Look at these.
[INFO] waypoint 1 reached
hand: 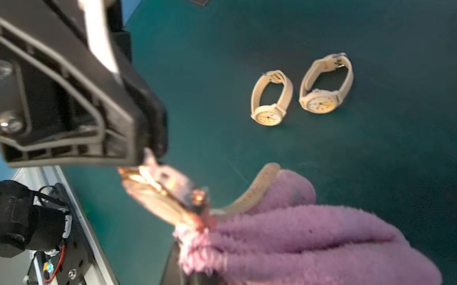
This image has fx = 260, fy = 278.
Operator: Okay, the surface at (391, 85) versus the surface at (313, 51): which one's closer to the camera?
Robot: The surface at (391, 85).
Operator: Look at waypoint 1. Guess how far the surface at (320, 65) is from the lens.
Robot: 13.0 inches.
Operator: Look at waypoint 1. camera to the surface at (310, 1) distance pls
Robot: 15.5 inches.
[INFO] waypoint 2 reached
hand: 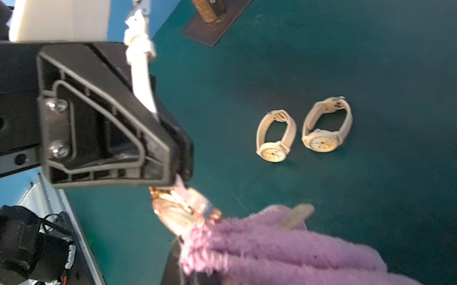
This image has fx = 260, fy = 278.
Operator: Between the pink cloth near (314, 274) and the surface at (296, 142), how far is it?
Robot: 10.8 inches.
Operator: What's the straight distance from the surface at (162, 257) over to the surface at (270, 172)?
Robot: 7.4 inches.
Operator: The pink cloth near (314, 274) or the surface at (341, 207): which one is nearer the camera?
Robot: The pink cloth near (314, 274).
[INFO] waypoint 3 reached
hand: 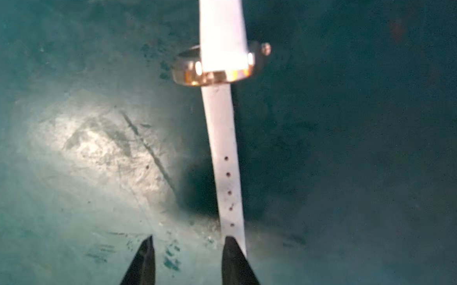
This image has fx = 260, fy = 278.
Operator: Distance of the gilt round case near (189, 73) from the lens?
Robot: 3.5 inches.
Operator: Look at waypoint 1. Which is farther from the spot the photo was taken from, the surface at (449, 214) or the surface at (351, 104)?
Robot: The surface at (351, 104).
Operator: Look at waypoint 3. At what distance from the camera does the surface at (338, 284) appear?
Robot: 5.4 inches.
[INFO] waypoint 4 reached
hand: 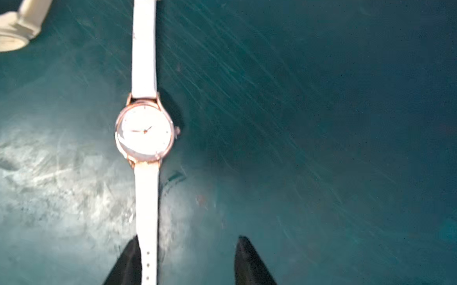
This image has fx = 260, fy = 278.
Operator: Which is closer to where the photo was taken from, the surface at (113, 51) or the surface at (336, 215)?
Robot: The surface at (113, 51).
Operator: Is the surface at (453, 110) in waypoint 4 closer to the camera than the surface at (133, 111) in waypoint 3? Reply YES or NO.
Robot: NO.
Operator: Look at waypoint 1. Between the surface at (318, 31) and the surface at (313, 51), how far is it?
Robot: 1.2 inches.
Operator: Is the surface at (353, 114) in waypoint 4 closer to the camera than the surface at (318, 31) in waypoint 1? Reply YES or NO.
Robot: YES.
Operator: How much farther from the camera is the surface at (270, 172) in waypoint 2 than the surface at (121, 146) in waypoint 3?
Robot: 10.0 inches.
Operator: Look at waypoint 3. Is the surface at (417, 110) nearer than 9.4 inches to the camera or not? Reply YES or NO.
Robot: YES.
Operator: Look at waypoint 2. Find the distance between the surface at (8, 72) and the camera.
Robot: 3.9 inches.
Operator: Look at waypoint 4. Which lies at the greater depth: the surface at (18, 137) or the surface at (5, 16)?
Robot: The surface at (18, 137).
